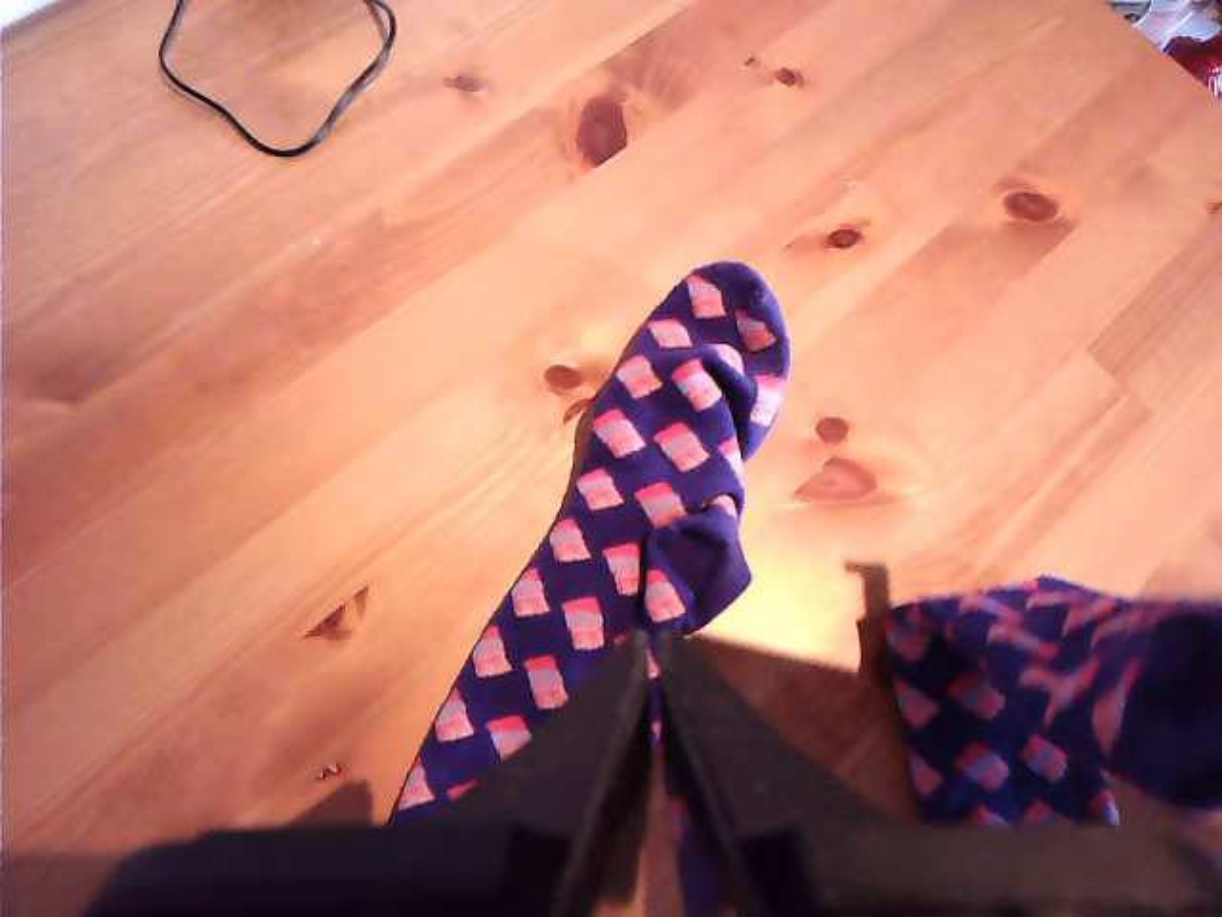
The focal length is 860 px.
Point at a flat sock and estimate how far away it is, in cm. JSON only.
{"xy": [638, 518], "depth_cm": 35.8}
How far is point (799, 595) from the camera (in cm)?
38.5
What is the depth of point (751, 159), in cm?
45.4
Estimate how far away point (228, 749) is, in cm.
33.7
